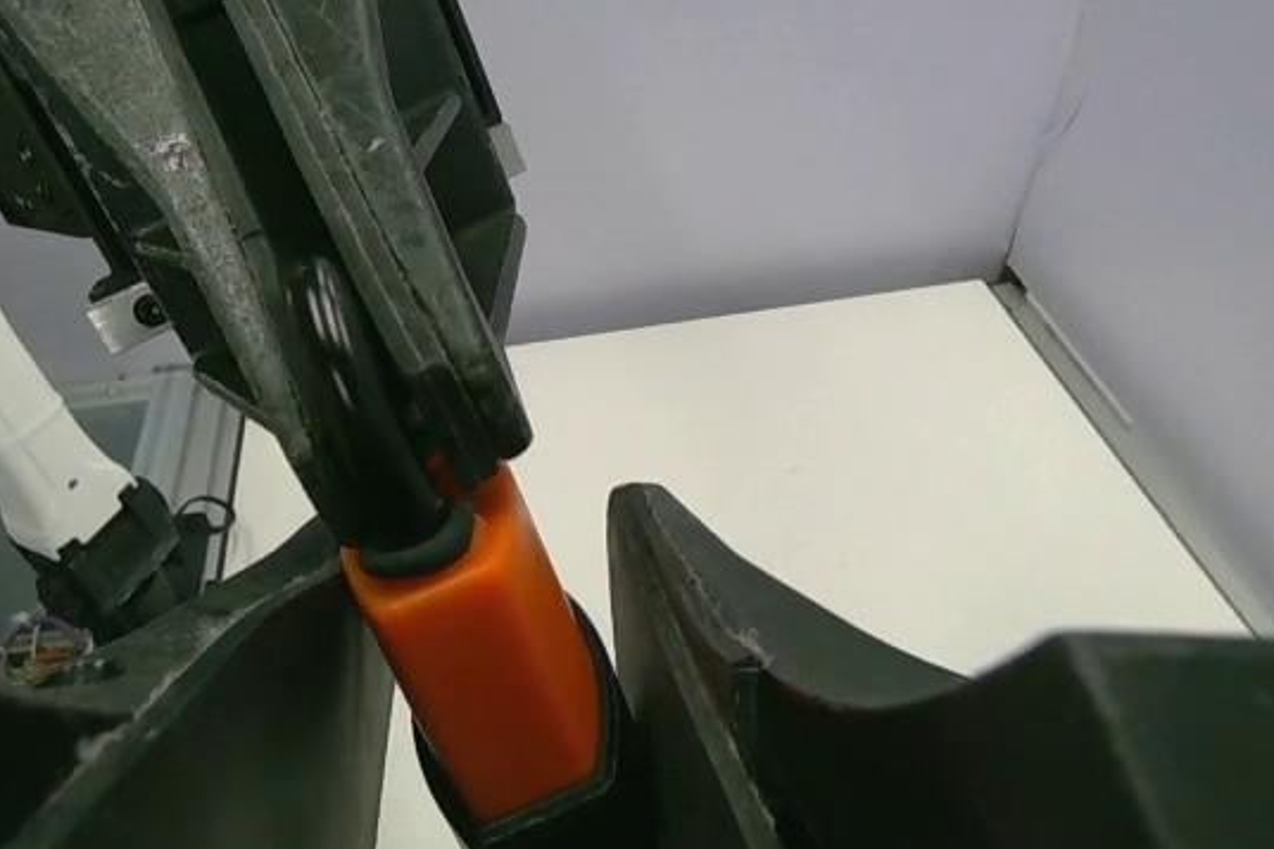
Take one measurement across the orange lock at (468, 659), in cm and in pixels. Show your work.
True span ≈ 1.8 cm
Edge pixels: (405, 689), (571, 611)
Span in pixels = √((571 − 405)² + (689 − 611)²) = 183 px
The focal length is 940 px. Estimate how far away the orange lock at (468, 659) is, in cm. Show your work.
Depth = focal length × true span ÷ span in pixels = 940 × 1.8 ÷ 183 = 9.2 cm
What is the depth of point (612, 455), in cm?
76.3
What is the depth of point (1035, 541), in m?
0.67
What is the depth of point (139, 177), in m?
0.10
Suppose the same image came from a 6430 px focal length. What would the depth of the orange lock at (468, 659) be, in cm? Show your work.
Depth = focal length × true span ÷ span in pixels = 6430 × 1.8 ÷ 183 = 63.2 cm
